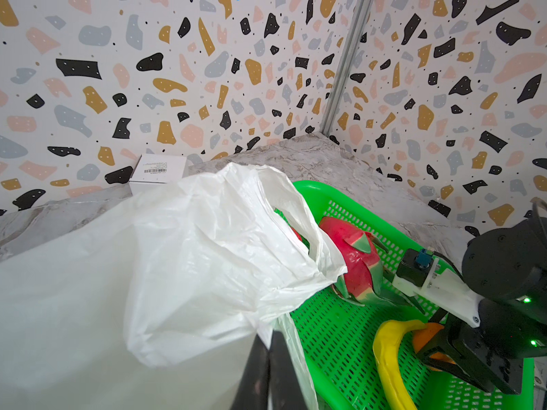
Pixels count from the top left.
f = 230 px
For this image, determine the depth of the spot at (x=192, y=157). The depth is 59.0 centimeters.
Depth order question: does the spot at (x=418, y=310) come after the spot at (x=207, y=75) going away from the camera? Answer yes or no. no
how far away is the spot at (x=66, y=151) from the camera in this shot 41.5 centimeters from the camera.
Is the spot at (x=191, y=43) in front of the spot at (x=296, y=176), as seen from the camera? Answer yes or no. yes
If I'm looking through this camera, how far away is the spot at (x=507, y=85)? Looks like 51.3 centimeters.
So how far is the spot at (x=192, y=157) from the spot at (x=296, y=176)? I'd say 27.4 centimeters.
